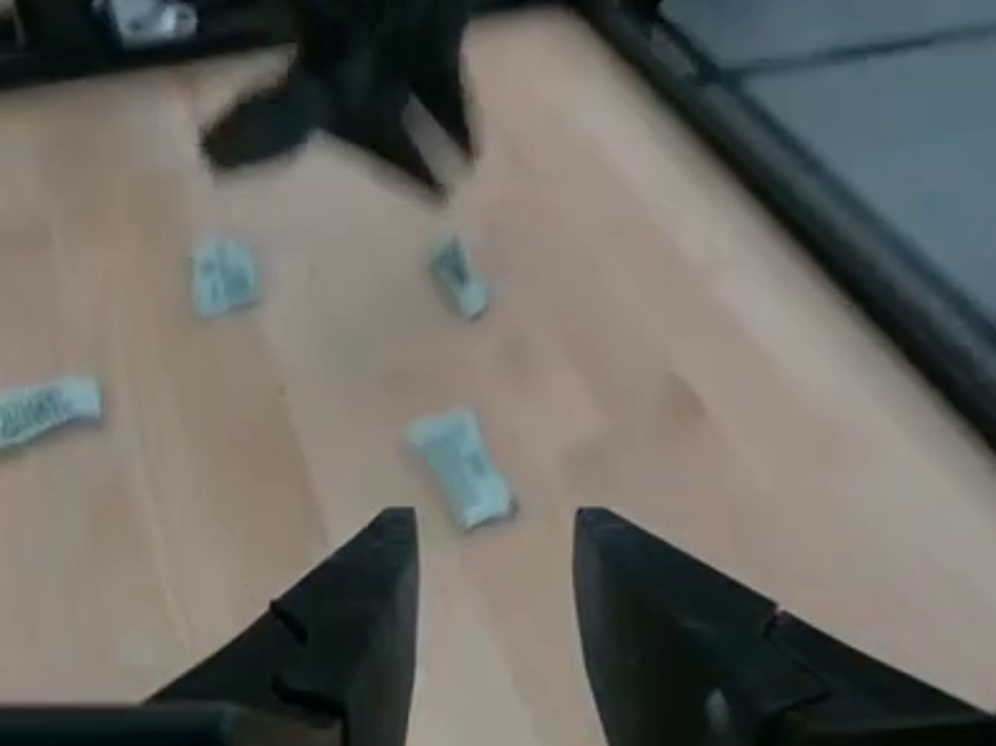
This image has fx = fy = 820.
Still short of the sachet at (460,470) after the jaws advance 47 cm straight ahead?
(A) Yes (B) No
B
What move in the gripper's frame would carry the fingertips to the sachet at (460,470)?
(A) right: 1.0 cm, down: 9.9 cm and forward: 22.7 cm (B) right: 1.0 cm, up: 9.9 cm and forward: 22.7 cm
A
